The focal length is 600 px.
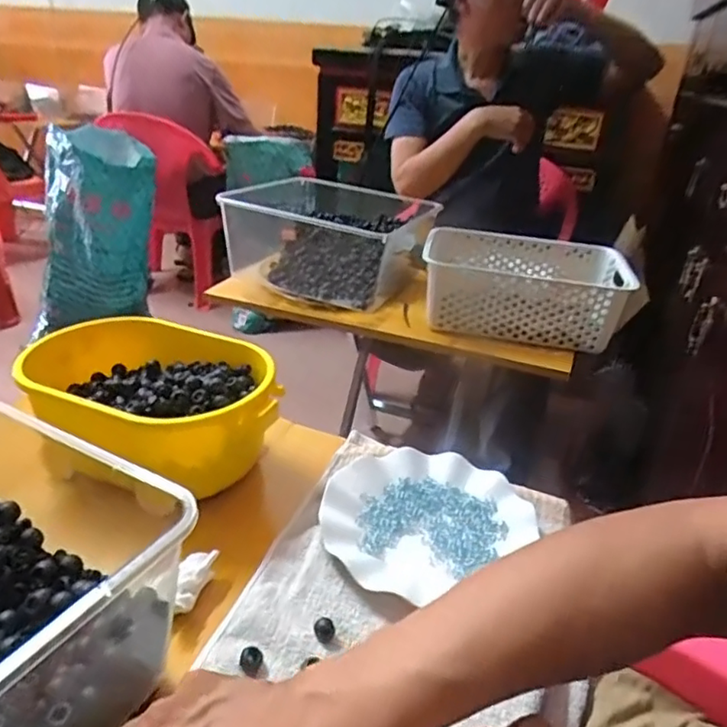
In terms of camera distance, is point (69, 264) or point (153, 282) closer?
point (69, 264)

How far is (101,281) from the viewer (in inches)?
62.57

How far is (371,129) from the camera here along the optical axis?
1785mm

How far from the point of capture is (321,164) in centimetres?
192.0

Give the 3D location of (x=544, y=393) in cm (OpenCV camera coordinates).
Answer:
(39.3, 6.5, 130.4)

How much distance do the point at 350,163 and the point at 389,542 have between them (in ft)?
5.304

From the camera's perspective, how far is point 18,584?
400mm

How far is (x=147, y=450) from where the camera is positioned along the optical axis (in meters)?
0.488

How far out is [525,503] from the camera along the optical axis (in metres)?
0.550

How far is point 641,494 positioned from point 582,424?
0.227m

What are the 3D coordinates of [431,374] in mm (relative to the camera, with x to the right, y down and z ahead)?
(176, 29, 1569)

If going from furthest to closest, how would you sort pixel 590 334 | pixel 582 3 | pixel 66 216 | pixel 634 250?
pixel 634 250, pixel 66 216, pixel 582 3, pixel 590 334

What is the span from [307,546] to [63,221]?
140.8 cm

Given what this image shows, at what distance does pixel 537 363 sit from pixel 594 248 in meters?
0.267

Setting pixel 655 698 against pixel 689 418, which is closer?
pixel 655 698

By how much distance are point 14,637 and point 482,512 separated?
365 mm

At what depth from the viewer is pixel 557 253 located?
1030 millimetres

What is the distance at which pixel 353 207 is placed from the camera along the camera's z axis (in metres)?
1.158

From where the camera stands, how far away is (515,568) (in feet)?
1.103

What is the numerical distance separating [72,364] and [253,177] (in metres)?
1.408

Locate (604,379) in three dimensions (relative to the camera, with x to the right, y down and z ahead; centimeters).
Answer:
(50.4, 3.3, 125.8)

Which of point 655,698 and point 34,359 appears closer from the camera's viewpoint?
point 655,698

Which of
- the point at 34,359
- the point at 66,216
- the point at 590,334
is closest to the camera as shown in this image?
the point at 34,359
